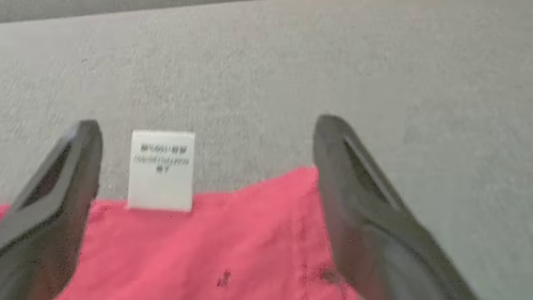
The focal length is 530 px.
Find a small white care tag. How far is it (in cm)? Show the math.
Pixel: (162, 171)
Edge pixels: (159, 209), (163, 130)
Size in pixels = √((163 - 159)² + (209 - 130)²) = 79 px
Real size ≈ 3.2 cm
Distance from the camera = focal length × real size / size in pixels = 530 × 3.2 / 79 = 21.5 cm
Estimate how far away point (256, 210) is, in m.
0.209
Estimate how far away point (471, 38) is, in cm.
31.6
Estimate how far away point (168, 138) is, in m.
0.213
